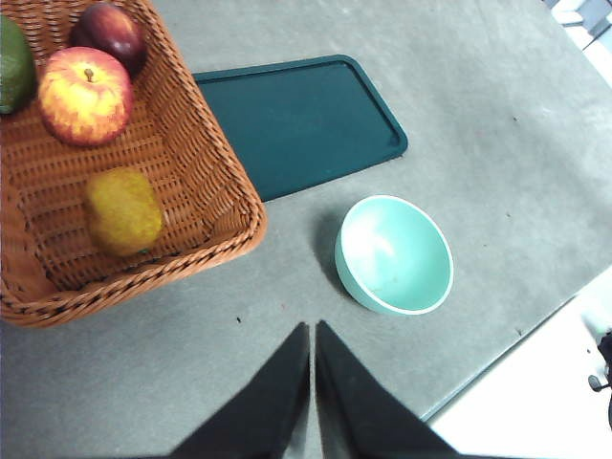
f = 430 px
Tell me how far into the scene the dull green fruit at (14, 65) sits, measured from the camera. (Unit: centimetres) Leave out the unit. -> 33.7
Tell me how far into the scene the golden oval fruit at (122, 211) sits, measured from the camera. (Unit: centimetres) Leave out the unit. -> 32.0
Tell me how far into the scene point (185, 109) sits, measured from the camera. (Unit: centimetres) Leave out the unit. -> 39.0
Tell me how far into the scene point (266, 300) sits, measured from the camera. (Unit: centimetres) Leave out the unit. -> 39.3
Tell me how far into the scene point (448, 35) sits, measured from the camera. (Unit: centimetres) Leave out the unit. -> 72.4
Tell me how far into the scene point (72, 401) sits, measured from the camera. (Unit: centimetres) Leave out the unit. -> 30.4
